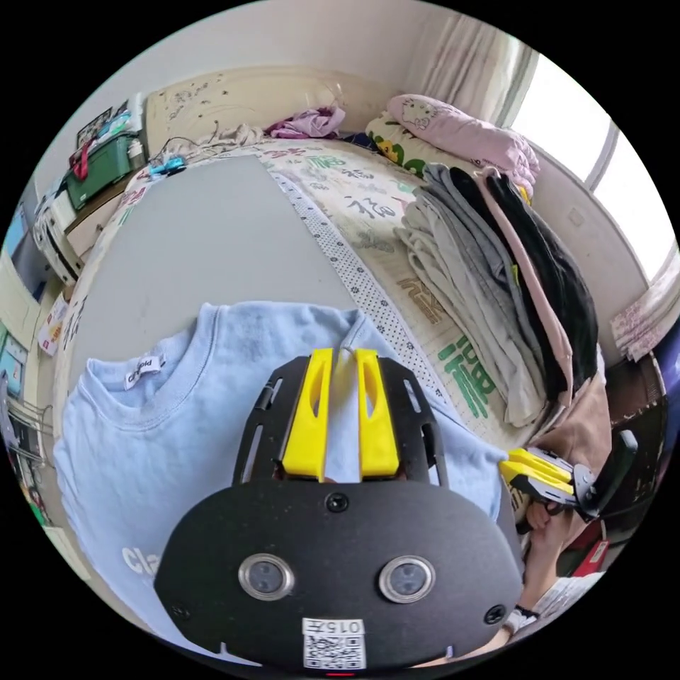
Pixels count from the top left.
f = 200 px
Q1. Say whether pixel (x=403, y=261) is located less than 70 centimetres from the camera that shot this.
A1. Yes.

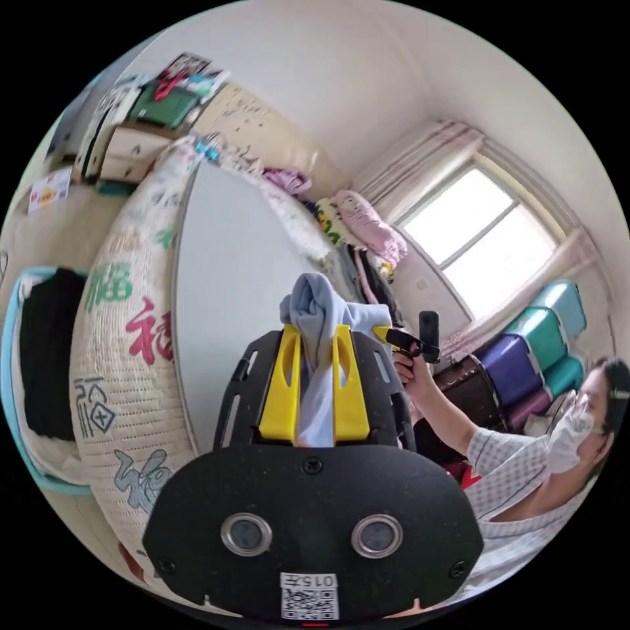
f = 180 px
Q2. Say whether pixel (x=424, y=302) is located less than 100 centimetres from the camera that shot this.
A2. No.

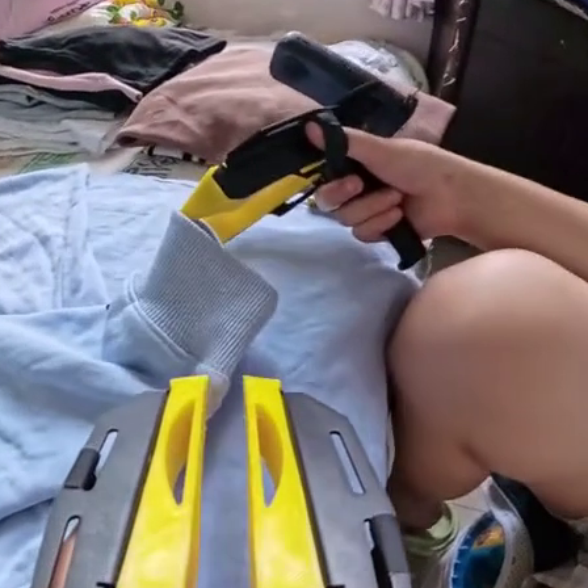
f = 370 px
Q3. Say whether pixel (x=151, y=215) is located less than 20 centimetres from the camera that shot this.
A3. No.

